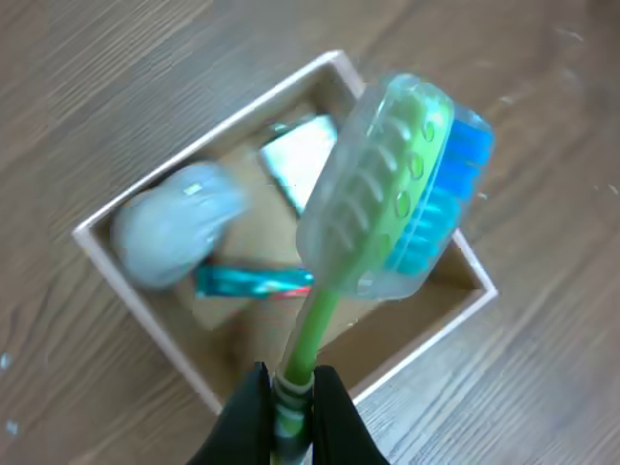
[request] Report the depth difference of the point at (492,53) with respect to the point at (43,171). Tell me briefly.
[reply] About 0.055 metres further away.
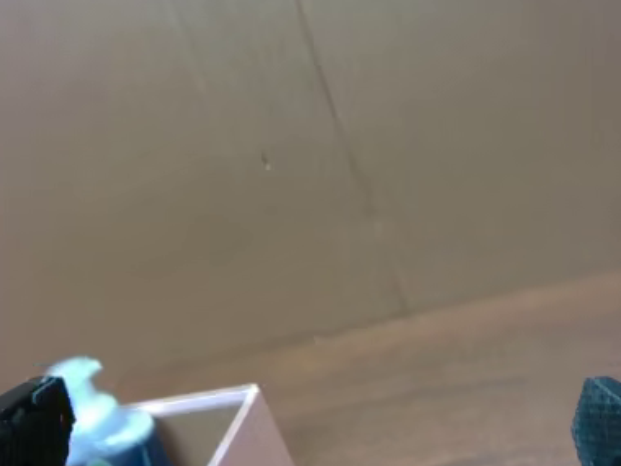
[request] Report the depth difference of the point at (566,242) with respect to the point at (518,398). Tell me briefly.
[reply] About 0.132 metres further away.
